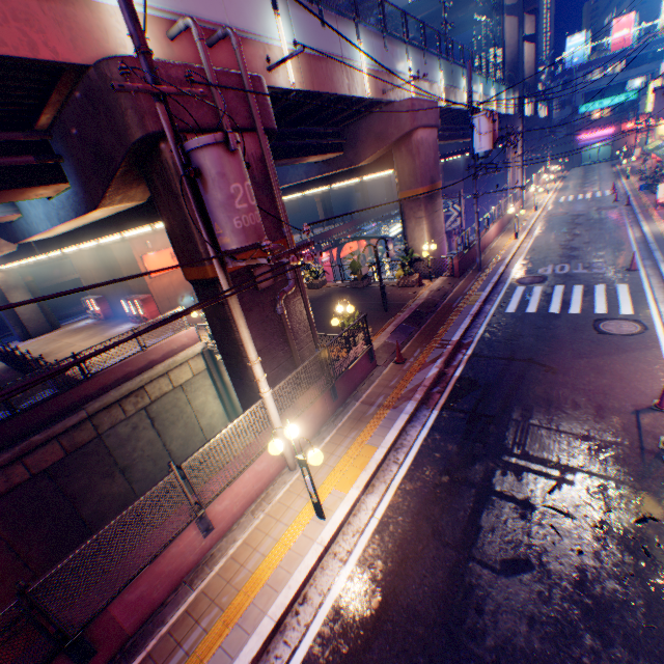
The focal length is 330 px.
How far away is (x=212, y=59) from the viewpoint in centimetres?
855

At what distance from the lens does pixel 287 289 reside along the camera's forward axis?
9.80 metres

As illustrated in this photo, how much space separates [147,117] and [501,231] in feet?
88.1

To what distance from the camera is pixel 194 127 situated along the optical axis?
7.41 meters

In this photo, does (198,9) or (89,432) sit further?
(89,432)

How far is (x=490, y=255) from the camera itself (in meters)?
21.5

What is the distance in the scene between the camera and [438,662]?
4.69m

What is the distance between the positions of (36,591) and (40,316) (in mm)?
33076

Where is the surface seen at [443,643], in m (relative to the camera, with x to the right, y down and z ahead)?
(1.63, 4.56, 4.86)

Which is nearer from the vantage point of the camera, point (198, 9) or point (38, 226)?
point (198, 9)

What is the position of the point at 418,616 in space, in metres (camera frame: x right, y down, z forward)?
(1.36, 4.47, 5.21)

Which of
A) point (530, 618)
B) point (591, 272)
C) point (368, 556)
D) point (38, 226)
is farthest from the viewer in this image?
point (591, 272)

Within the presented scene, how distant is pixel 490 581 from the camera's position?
5.43 m

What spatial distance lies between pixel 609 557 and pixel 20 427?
57.9 feet

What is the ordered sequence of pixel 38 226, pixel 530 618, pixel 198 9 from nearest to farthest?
pixel 530 618 < pixel 198 9 < pixel 38 226

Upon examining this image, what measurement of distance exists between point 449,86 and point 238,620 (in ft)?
94.1

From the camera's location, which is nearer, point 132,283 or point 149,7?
point 149,7

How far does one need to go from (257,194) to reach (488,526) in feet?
30.6

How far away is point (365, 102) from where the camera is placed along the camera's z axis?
15203 millimetres

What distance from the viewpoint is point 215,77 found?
24.7ft

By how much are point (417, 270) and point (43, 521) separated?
20794 mm

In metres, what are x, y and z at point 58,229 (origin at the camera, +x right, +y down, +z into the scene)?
(-9.98, -3.73, 12.12)

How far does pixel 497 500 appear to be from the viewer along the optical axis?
21.8 ft
